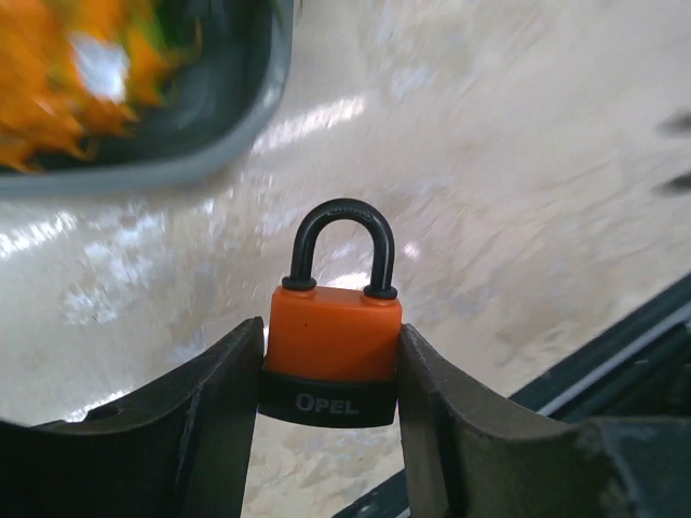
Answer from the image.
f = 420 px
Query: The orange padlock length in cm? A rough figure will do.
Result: About 7 cm.
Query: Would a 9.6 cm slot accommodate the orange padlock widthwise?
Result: Yes.
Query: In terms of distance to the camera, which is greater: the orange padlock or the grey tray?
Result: The grey tray.
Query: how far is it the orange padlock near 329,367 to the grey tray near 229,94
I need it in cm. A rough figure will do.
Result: About 16 cm.
